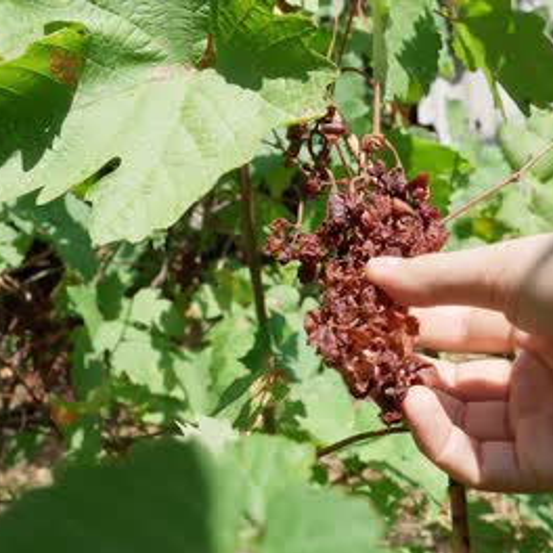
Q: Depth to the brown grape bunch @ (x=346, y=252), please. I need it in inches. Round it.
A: 17 in.
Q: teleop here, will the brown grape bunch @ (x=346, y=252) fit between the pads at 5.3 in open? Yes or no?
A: Yes.
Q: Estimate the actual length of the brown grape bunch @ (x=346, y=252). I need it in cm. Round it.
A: 12 cm.
